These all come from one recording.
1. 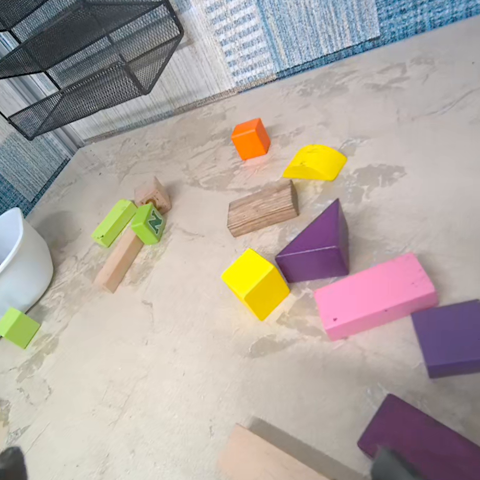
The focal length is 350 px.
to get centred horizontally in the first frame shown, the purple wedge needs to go left.
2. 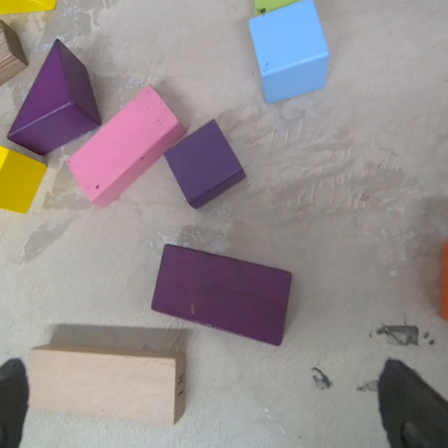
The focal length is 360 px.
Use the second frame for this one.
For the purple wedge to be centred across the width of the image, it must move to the right.
